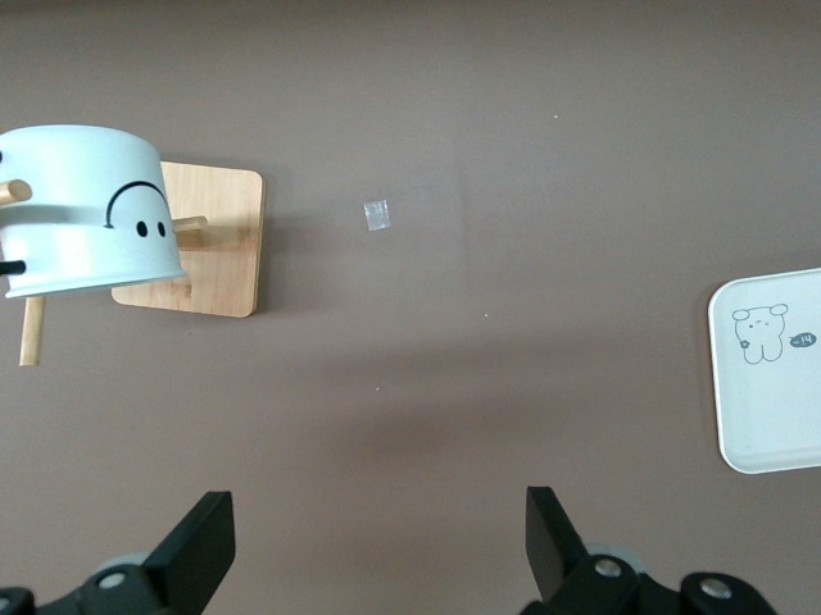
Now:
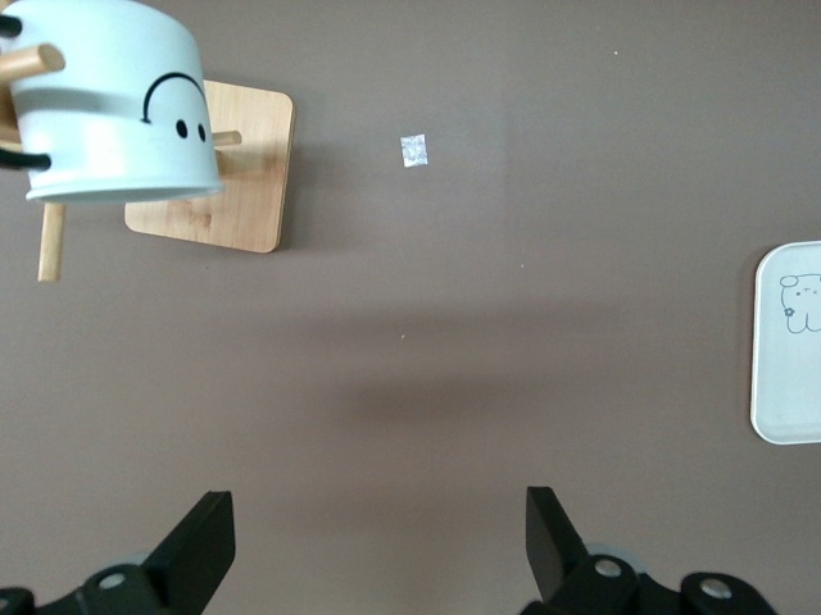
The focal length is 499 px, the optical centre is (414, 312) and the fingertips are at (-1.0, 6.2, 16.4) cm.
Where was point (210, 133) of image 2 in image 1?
[171, 226]
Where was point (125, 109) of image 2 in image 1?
[90, 218]
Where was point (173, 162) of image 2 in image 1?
[135, 258]
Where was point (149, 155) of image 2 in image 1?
[112, 255]
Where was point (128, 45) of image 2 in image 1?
[92, 164]
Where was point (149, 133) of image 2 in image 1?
[112, 236]
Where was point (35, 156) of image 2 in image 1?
[13, 263]
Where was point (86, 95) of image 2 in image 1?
[56, 209]
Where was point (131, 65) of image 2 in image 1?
[94, 181]
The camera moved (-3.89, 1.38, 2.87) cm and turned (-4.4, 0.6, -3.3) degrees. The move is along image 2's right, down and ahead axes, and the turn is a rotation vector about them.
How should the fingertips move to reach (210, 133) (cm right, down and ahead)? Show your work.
Match in image 1: (171, 226)
Lens distortion: small
With the camera's turn undone = (171, 226) rotated by (4.4, -0.6, 3.3) degrees = (167, 171)
Disparity in x = 167 - 210 = -43 px
Pixels from centre = 167 - 414 = -247 px
Depth = (focal length × move right - pixels from centre × move ahead) / disparity = (499 × (-3.89) - (-247) × 2.87) / (-43) = (-1941.11 - (-708.89)) / (-43) = -1232.22 / (-43) = 28.7 cm
Right of the camera ≈ -11.8 cm
Down from the camera ≈ -10.4 cm
Offset = (right, down, depth) - fingertips = (-11.8, -10.4, 28.7) - (-1.0, 6.2, 16.4) = (-10.8, -16.6, 12.3) cm
Between the fingers? no
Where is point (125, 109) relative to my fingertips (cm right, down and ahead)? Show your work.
Match in image 1: (90, 218)
Lens distortion: small
With the camera's turn undone = (90, 218) rotated by (4.4, -0.6, 3.3) degrees = (83, 158)
Disparity in y = 158 - 109 = 49 px
Pixels from centre = 158 - 312 = -154 px
Depth = (focal length × move down - pixels from centre × move ahead) / disparity = (499 × 1.38 - (-154) × 2.87) / 49 = (688.62 - (-441.98)) / 49 = 1130.6 / 49 = 23.1 cm
Right of the camera ≈ -13.6 cm
Down from the camera ≈ -9.6 cm
Offset = (right, down, depth) - fingertips = (-13.6, -9.6, 23.1) - (-1.0, 6.2, 16.4) = (-12.6, -15.8, 6.7) cm
Between the fingers? no
